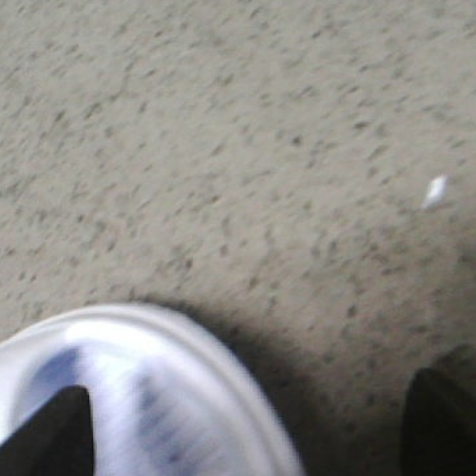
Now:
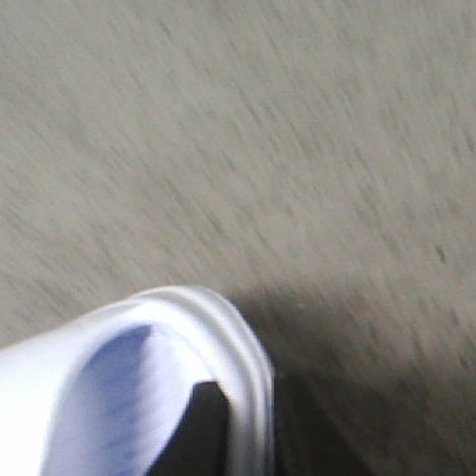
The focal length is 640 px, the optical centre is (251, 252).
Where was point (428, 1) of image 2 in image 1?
out of view
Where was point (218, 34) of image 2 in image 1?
out of view
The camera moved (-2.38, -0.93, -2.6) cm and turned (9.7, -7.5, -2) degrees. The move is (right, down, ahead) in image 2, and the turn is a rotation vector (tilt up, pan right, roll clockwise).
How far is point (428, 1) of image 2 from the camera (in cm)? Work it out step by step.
In image 1: out of view, so can't triangulate
Estimated depth ≈ 23.7 cm
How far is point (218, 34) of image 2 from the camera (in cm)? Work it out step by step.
In image 1: out of view, so can't triangulate
Estimated depth ≈ 30.6 cm
